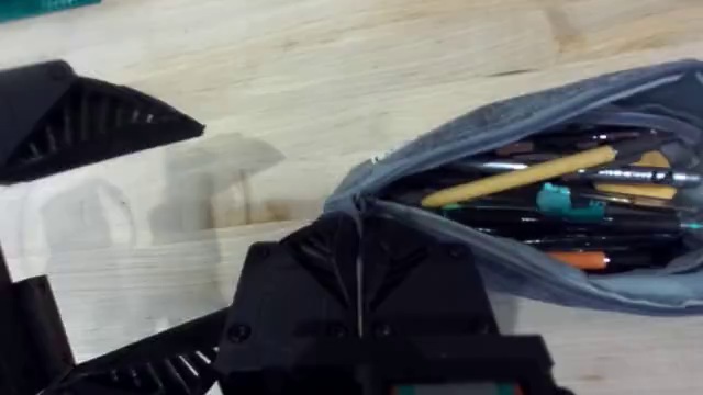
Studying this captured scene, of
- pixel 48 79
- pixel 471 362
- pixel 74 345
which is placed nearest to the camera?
pixel 471 362

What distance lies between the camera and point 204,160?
333 millimetres

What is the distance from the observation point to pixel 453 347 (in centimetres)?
10.2

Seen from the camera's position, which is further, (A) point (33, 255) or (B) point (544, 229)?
(A) point (33, 255)

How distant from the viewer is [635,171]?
0.231 m

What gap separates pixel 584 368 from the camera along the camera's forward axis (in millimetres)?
255

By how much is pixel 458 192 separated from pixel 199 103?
23.2 centimetres

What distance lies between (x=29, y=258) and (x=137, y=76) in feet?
0.616

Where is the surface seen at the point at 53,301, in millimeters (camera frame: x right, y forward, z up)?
(-154, 203, -56)

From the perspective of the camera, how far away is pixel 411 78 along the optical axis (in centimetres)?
30.8

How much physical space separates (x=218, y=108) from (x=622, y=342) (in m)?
0.340

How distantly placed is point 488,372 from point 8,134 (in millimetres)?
204

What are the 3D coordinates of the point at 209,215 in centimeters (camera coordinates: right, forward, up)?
(-11.9, 32.5, -1.9)

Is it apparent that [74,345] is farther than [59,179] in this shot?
No

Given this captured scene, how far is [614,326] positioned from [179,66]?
0.388 m

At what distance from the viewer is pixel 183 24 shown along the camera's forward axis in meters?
0.358

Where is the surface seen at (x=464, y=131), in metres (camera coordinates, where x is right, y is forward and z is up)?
(0.058, 0.217, 0.033)

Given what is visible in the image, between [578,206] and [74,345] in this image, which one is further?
[74,345]

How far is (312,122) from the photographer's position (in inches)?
12.56

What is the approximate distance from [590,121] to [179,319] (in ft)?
1.053

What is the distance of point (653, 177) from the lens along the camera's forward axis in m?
0.229

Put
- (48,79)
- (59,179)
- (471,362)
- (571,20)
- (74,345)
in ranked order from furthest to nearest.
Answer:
(59,179) → (74,345) → (571,20) → (48,79) → (471,362)

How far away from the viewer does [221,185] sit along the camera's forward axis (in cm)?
32.7
